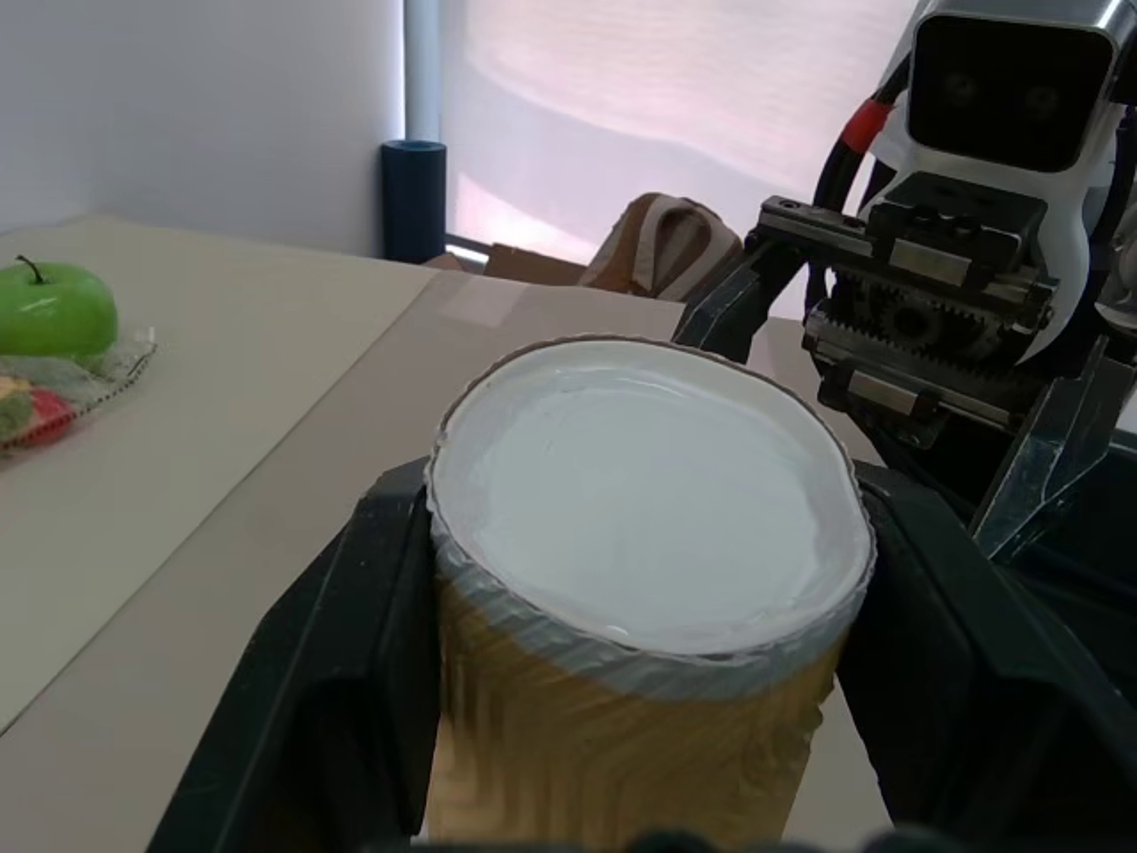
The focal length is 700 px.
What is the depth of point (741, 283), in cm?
17.0
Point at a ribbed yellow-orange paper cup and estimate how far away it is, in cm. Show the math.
Location: (652, 534)
Edge pixels: (441, 593), (862, 593)
Apparent size = 862 − 441 = 421 px
Real size ≈ 4.2 cm
Distance = focal length × real size / apparent size = 700 × 4.2 / 421 = 7.0 cm
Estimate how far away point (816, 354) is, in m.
0.19
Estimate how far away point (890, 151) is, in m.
0.18
